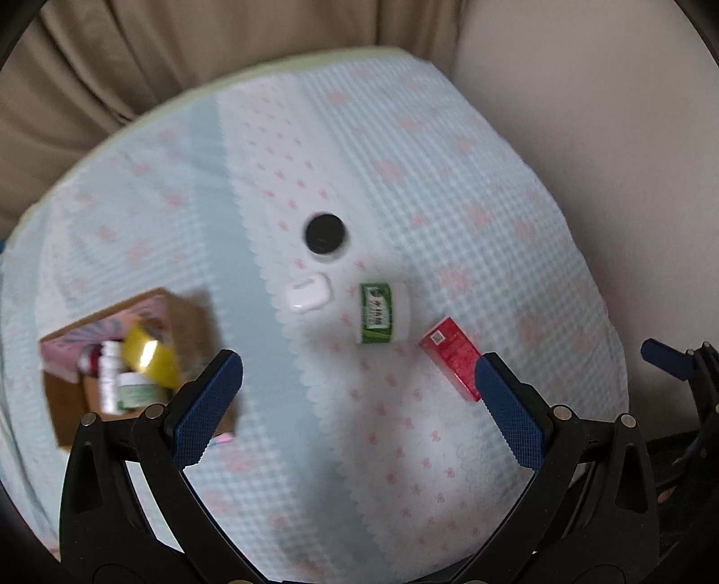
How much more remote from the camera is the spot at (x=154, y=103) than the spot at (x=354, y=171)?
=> 8.7 cm
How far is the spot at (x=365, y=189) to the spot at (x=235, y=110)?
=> 33.3 cm
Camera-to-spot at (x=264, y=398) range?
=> 29.2 cm
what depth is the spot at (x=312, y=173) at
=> 38.5 cm
